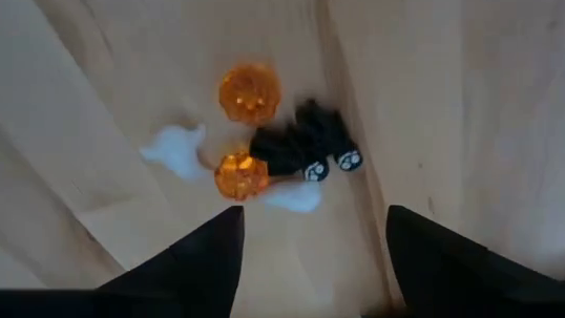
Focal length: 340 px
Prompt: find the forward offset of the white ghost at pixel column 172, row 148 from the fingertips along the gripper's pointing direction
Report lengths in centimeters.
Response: About 3.4cm along the axis.

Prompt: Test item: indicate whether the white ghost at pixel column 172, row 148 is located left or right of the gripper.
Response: My answer: left.

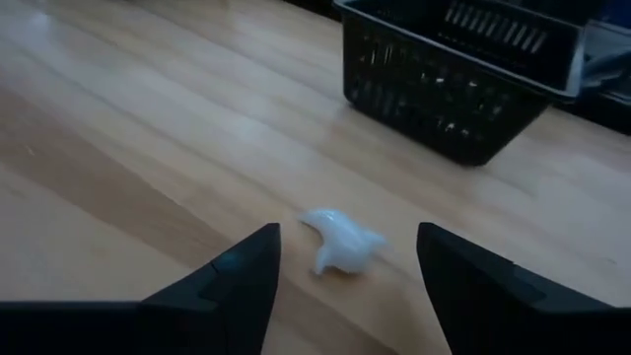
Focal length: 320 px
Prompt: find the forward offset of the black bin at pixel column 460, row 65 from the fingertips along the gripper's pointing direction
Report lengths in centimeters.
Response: About 4.6cm along the axis.

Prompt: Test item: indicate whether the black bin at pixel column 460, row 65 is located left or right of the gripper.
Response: My answer: right.

